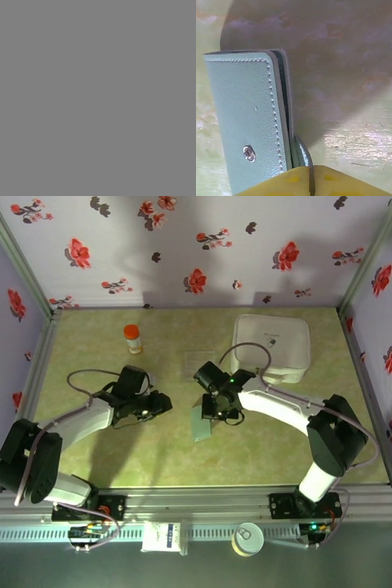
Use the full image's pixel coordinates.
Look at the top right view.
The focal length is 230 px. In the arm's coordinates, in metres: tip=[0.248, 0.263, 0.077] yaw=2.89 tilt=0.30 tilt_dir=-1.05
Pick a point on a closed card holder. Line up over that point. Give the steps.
Closed card holder: pixel (249, 116)
Spot straight below the gripper: (331, 119)
Gap right in the picture ≈ -0.035 m
Gap up in the picture ≈ 0.017 m
Picture right, in the arm's axes = (cos(yaw), sin(yaw)) = (cos(2.89), sin(2.89)) = (-0.969, 0.249)
Picture up, in the arm's axes = (-sin(yaw), cos(yaw)) = (-0.249, -0.969)
Move = gap right × picture right + gap up × picture up = -0.035 × (-0.969, 0.249) + 0.017 × (-0.249, -0.969) = (0.030, -0.025) m
Goal = tip + move = (0.248, 0.263) + (0.030, -0.025) = (0.278, 0.238) m
Distance to move = √(0.030² + (-0.025)²) = 0.039 m
Lined up before moving (within 0.02 m)? 0.039 ≥ 0.02, so no
